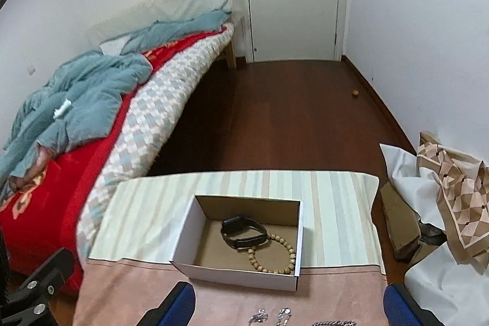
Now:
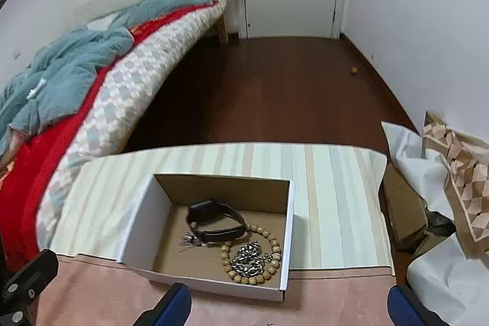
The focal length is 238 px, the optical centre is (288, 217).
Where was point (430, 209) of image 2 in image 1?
[423, 221]
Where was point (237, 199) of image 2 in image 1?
[259, 215]
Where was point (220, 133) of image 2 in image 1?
[233, 155]
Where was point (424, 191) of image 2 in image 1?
[418, 205]
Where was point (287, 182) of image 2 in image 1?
[298, 202]
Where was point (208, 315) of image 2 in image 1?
[237, 302]
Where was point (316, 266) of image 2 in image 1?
[320, 265]
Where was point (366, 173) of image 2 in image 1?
[360, 193]
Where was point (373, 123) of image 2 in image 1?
[373, 144]
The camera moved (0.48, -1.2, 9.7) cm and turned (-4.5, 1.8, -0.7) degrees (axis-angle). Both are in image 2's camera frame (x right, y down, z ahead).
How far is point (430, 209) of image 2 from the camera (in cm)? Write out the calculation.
Match in image 1: (423, 221)
Lens distortion: too large to triangulate
Depth by eye ~ 62.2 cm
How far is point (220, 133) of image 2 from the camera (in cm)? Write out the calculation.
Match in image 1: (233, 155)
Lens distortion: too large to triangulate
Depth by eye ~ 103.4 cm
